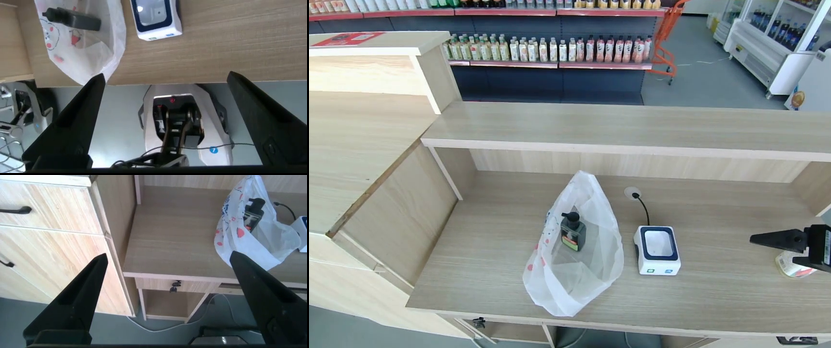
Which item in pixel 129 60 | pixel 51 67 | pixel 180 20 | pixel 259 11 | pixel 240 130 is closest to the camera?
pixel 259 11

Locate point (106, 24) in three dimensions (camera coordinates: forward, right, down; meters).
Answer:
(0.457, -0.137, -0.181)

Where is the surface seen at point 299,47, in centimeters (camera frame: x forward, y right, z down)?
(28.8, 27.3, -7.1)

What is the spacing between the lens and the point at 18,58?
2.111ft

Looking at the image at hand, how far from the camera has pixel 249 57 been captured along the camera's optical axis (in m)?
0.32

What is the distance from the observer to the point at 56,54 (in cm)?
43.7

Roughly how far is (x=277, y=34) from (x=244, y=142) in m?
0.98

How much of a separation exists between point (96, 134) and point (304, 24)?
1805 millimetres

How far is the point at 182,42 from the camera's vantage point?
37.7cm

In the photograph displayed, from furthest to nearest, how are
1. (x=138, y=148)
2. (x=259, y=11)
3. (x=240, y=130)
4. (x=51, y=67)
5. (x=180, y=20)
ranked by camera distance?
(x=138, y=148) > (x=240, y=130) > (x=51, y=67) > (x=180, y=20) > (x=259, y=11)

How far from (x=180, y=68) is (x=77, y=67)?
310 millimetres

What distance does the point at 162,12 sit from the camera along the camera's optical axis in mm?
329

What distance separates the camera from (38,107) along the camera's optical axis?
1.57m

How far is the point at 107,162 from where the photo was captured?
1.72 metres

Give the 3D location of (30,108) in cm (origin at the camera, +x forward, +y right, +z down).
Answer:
(162.9, -129.0, 23.5)

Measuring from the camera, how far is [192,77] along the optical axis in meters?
0.38

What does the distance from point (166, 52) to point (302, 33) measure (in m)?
0.27

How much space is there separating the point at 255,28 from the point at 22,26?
830 mm

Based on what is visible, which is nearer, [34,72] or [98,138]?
[34,72]

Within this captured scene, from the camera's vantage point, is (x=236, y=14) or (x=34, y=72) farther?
(x=34, y=72)

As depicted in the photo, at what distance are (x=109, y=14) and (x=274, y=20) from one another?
386 millimetres

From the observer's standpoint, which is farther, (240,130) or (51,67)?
(240,130)

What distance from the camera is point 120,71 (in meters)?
0.47
